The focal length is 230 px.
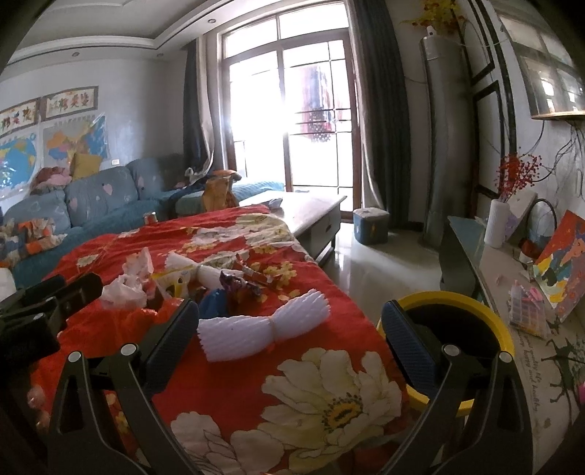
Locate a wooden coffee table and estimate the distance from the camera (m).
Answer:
[314,212], 1.265 m

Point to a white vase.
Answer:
(495, 223)

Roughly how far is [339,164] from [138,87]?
9.966ft

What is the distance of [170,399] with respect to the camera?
15.5 cm

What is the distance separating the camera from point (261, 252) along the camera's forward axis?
0.435m

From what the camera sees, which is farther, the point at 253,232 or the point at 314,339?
the point at 253,232

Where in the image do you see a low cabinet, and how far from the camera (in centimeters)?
[471,241], 74.2 centimeters

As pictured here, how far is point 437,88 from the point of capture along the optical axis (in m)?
1.094

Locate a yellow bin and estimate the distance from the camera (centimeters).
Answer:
(457, 329), 33.5 centimeters

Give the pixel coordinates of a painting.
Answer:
[559,263]

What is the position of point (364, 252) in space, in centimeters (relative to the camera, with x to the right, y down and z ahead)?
(55.9, 9.3, 164.9)

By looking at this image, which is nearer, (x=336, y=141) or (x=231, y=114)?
(x=336, y=141)

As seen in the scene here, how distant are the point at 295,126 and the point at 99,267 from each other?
94.45 inches

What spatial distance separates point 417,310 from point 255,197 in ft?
4.914

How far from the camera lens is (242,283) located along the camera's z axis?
305 mm

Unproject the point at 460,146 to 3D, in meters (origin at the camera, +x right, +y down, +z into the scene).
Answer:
(1.242, -0.686, 1.183)

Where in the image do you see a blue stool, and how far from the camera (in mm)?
(371,224), 1682 mm

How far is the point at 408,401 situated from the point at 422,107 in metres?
2.055

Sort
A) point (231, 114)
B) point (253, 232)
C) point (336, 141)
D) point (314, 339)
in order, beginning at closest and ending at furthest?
1. point (314, 339)
2. point (253, 232)
3. point (336, 141)
4. point (231, 114)

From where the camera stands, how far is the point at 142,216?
1.726 meters

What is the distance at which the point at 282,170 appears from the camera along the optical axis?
101.45 inches

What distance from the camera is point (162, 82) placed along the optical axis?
2.394m

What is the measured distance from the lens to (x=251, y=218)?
672 millimetres
